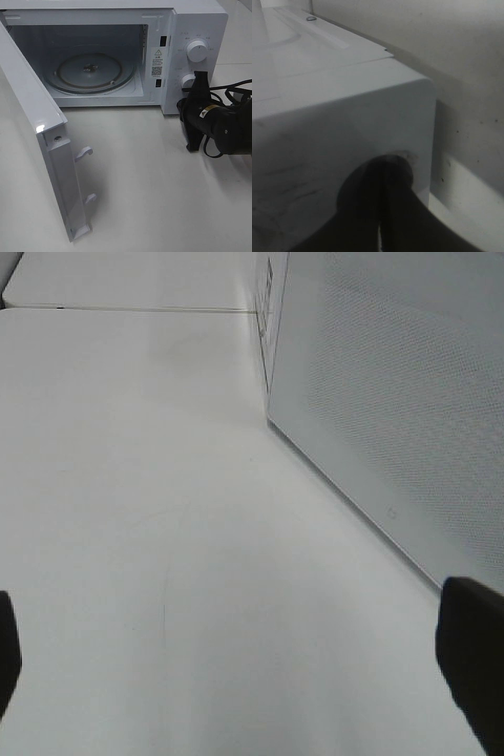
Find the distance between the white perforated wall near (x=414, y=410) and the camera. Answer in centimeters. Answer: 37.3 centimeters
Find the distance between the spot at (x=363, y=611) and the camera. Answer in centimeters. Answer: 41.7 centimeters
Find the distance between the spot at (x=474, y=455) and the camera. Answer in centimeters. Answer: 34.5 centimeters
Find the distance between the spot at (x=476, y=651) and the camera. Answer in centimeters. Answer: 10.9 centimeters
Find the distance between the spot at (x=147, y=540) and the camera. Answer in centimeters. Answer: 44.4 centimeters
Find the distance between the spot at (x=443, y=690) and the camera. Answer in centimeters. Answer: 38.1 centimeters
